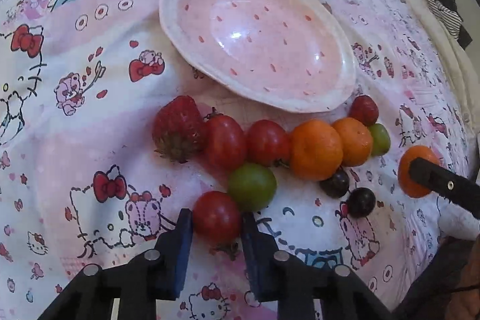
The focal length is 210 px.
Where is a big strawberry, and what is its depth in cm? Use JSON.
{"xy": [178, 127], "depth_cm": 11.2}
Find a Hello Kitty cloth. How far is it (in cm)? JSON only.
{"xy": [47, 151], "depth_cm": 9.9}
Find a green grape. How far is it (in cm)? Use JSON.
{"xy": [252, 186], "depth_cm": 12.1}
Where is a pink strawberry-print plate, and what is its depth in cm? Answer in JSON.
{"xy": [177, 30], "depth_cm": 12.8}
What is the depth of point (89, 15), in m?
0.122
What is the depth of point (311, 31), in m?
0.180
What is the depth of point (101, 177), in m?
0.108
